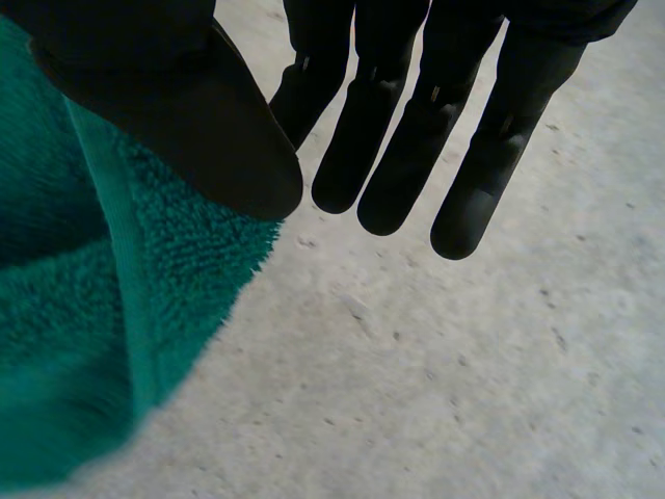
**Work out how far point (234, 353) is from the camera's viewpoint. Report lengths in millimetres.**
~554 mm.

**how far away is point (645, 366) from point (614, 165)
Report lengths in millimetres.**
~362 mm.

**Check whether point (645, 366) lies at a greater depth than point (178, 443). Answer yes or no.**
Yes.

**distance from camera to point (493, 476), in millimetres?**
~575 mm.

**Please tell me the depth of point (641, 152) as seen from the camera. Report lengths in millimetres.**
~785 mm.

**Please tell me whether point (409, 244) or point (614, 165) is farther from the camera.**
Point (614, 165).

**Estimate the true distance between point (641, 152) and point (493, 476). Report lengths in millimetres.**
~665 mm.

